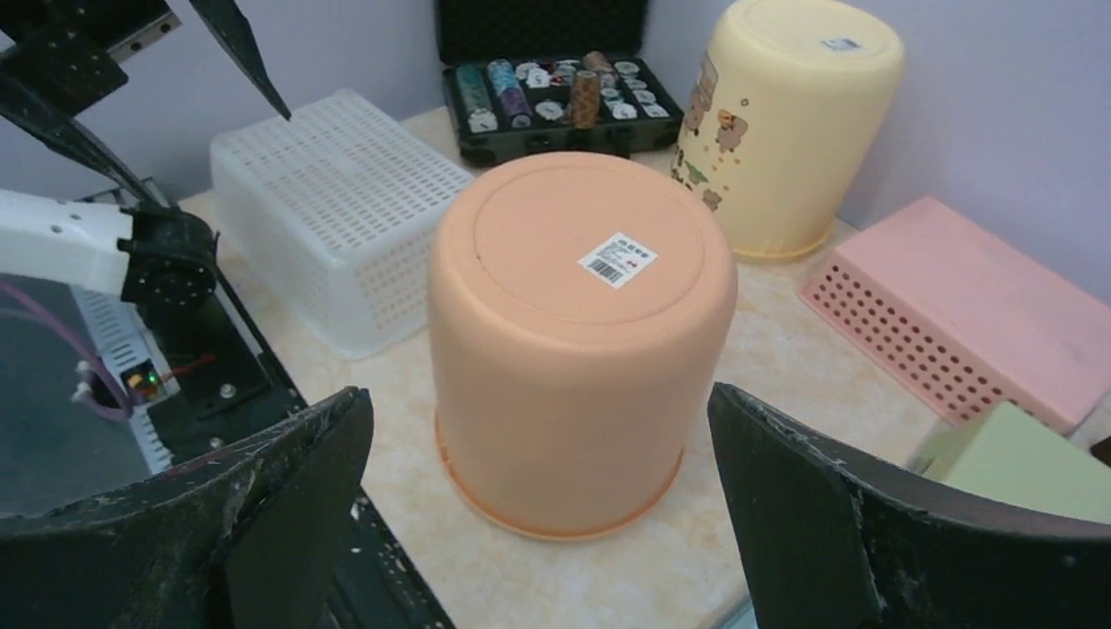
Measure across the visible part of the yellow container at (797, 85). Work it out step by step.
Physical size: about 20.5 cm
Edge pixels: (692, 93), (863, 157)
Apparent size = sqrt((863 - 692)^2 + (157 - 93)^2) = 183 px
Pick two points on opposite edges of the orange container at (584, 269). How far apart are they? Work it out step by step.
Physical size: about 30.5 cm
Edge pixels: (582, 153), (582, 537)
Apparent size = 537 - 153 = 384 px
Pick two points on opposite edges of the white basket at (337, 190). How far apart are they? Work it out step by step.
Physical size: about 24.1 cm
Edge pixels: (268, 286), (412, 135)
Apparent size = sqrt((412 - 268)^2 + (286 - 135)^2) = 209 px
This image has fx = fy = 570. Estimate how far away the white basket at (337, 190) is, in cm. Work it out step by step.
Depth = focal length * physical size / apparent size = 570 * 24.1 / 209 = 65.7 cm
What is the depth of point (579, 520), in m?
0.449
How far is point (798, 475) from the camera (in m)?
0.097
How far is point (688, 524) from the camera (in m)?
0.500
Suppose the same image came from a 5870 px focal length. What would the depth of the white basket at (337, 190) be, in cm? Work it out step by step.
Depth = focal length * physical size / apparent size = 5870 * 24.1 / 209 = 676.9 cm
